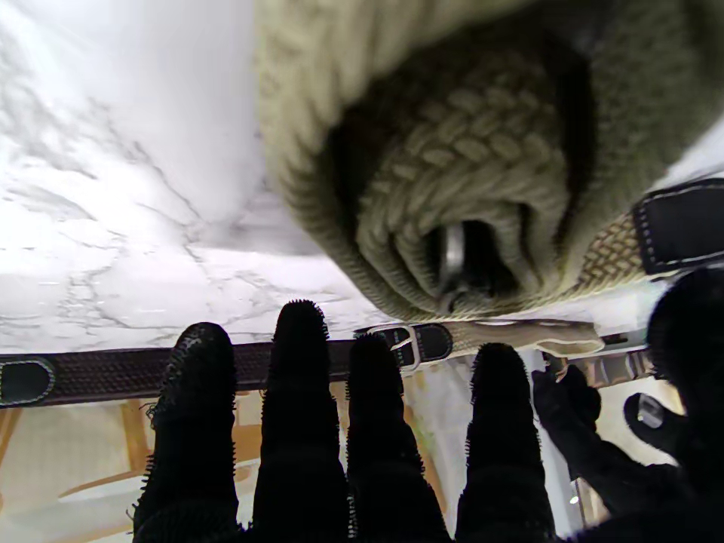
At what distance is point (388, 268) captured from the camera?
0.095m

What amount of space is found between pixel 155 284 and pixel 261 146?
111 millimetres

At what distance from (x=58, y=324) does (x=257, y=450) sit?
0.556 metres

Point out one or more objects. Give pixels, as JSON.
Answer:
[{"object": "rolled tan belt", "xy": [443, 188]}]

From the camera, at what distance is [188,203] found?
0.386ft

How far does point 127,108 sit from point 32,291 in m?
0.131

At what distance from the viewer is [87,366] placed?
11.89 inches

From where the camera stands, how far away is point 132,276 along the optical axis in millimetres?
167

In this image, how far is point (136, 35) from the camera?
0.215 ft

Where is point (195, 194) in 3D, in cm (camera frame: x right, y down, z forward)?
(-4.4, -2.0, 11.4)

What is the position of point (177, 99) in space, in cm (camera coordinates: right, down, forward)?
(-3.4, -3.2, 7.9)

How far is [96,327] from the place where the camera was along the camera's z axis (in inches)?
9.49

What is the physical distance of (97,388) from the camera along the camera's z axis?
0.999 feet

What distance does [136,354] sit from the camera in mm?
316

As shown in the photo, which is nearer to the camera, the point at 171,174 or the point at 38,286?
the point at 171,174

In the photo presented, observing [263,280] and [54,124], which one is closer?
[54,124]

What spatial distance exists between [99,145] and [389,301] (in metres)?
0.076

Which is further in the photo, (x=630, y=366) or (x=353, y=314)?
(x=630, y=366)
